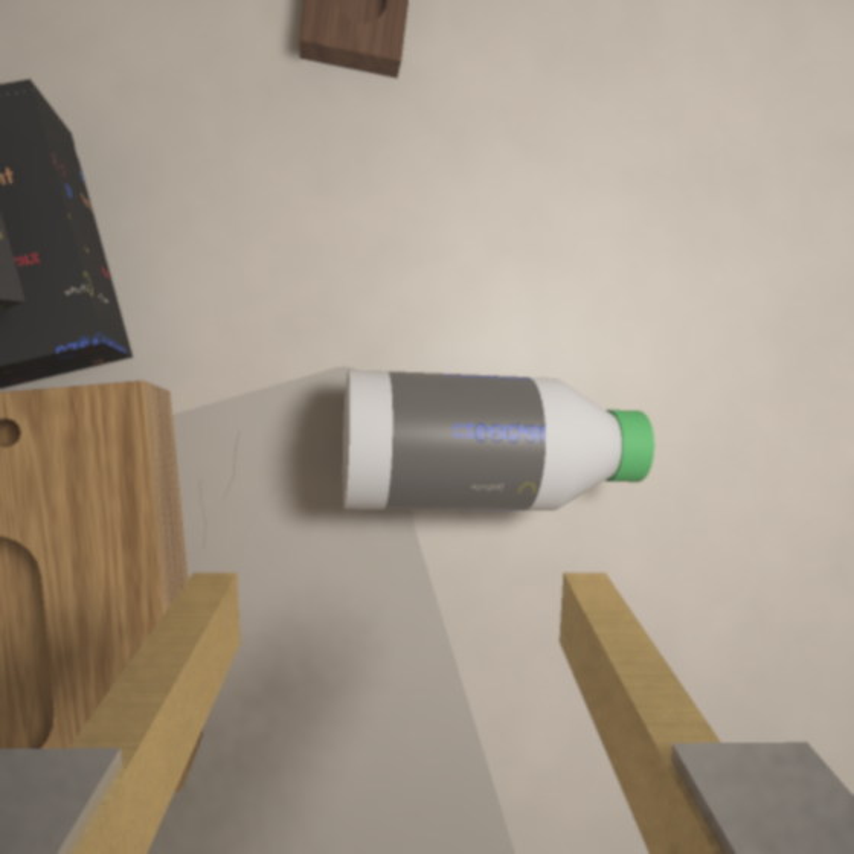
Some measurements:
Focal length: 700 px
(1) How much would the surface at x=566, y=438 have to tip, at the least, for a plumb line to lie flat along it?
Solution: 86°.
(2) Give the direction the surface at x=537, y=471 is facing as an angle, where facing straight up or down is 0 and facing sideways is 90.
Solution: 24°.
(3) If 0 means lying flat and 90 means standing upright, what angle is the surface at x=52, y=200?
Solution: 0°.
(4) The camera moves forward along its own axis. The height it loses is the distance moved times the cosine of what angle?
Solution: 9°.
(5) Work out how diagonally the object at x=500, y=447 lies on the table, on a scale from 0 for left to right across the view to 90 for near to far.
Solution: 1°.
